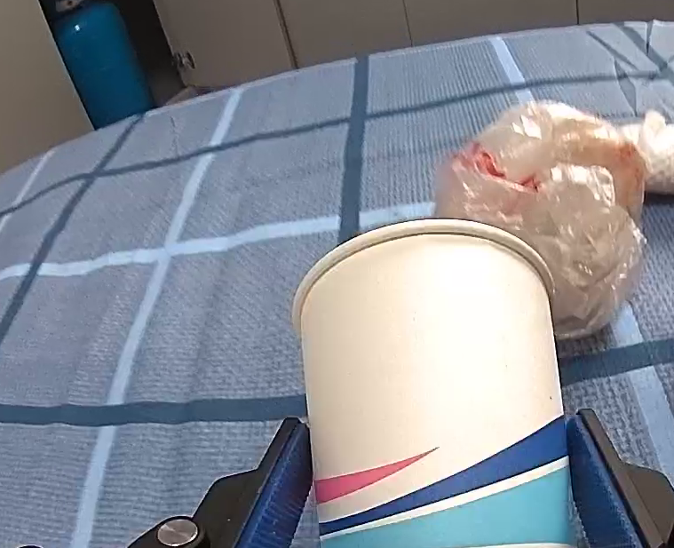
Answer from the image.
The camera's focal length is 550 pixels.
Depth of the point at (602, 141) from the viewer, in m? Roughly 0.165 m.
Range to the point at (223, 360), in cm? Roughly 22.2 cm.
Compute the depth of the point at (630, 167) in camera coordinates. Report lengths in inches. Roughly 6.7 in.
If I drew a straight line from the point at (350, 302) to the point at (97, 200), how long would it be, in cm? Roughly 31.2 cm.
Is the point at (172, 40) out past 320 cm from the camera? No.
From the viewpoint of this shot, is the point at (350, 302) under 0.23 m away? Yes.
